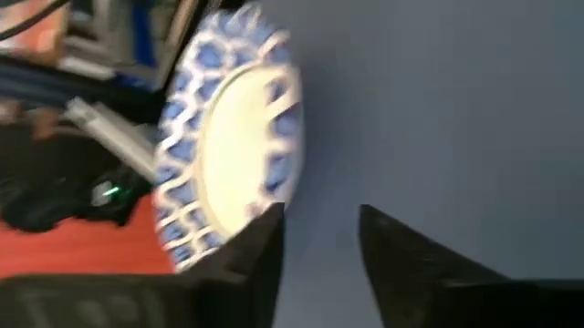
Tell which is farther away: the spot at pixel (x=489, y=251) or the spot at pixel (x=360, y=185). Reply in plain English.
Ranking the spot at pixel (x=489, y=251) and the spot at pixel (x=360, y=185) by depth, the farther comes out as the spot at pixel (x=360, y=185).
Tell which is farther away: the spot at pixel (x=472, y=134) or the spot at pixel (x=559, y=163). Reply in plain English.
Ranking the spot at pixel (x=472, y=134) and the spot at pixel (x=559, y=163) by depth, the farther comes out as the spot at pixel (x=472, y=134).
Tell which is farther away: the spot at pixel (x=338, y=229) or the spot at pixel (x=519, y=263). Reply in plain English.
Ranking the spot at pixel (x=338, y=229) and the spot at pixel (x=519, y=263) by depth, the farther comes out as the spot at pixel (x=338, y=229).
